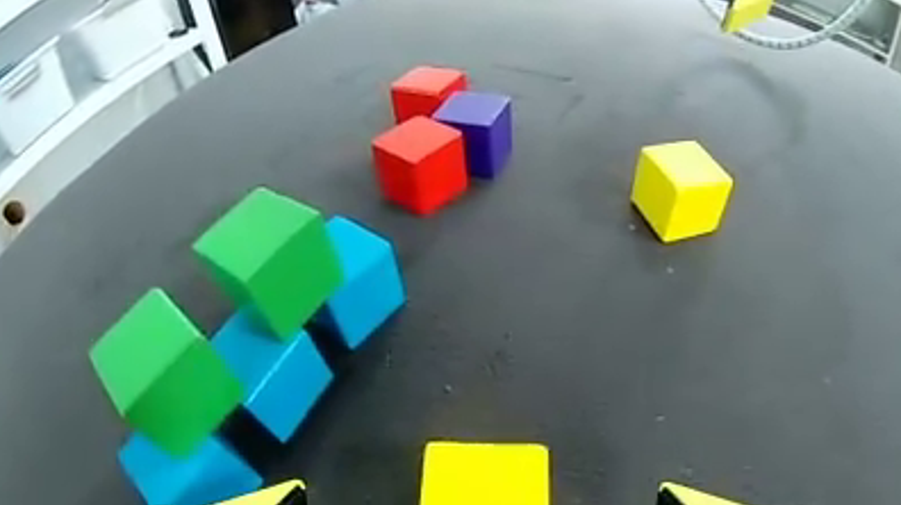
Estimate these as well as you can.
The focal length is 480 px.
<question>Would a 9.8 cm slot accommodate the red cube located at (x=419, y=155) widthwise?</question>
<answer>yes</answer>
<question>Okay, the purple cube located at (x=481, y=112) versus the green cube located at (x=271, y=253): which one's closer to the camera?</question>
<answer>green cube</answer>
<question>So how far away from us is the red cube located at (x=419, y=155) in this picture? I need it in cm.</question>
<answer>19.0</answer>
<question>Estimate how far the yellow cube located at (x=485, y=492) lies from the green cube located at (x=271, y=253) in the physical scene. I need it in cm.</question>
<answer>8.1</answer>
